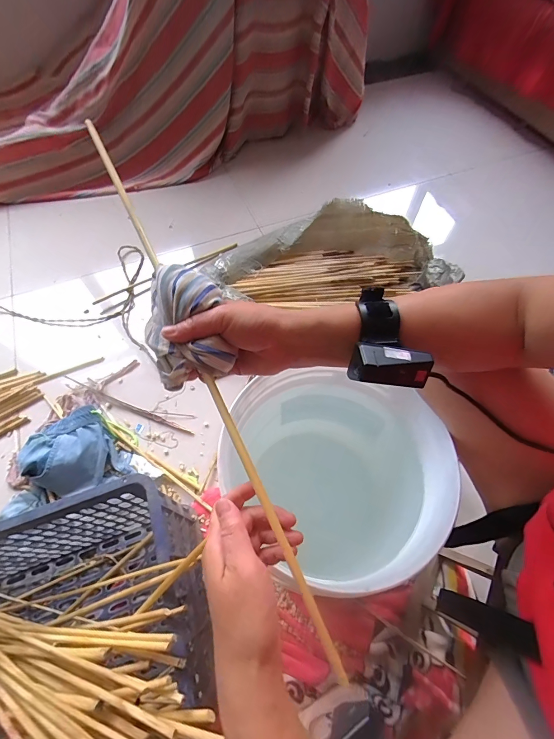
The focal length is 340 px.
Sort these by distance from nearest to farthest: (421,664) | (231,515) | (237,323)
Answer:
1. (231,515)
2. (237,323)
3. (421,664)

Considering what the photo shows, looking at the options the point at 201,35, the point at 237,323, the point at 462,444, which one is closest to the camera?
the point at 237,323

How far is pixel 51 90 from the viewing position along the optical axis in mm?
1252

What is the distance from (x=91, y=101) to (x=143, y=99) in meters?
0.164

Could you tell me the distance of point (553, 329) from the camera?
28.1cm

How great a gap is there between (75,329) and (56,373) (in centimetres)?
15.4

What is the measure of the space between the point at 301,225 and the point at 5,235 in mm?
987

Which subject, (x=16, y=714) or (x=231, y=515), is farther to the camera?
(x=16, y=714)

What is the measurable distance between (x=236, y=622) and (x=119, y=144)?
147.1 cm

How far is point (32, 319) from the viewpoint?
0.965m

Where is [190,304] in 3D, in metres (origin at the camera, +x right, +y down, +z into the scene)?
(-0.077, -0.058, 0.299)

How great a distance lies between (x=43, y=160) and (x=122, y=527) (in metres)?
1.222

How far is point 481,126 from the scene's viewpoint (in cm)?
125.0

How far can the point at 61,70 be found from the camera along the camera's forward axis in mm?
1228

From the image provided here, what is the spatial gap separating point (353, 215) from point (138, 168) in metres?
0.825

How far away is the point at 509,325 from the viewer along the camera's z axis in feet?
0.978

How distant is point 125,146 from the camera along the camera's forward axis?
1203 millimetres

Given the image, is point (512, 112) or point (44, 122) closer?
point (44, 122)

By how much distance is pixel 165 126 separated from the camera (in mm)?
1201

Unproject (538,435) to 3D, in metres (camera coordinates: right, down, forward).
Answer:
(0.285, 0.072, 0.366)

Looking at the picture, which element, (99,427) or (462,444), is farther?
(99,427)

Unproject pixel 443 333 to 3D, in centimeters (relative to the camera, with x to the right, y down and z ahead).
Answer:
(15.2, -3.3, 30.7)

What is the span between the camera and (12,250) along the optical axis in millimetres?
1109
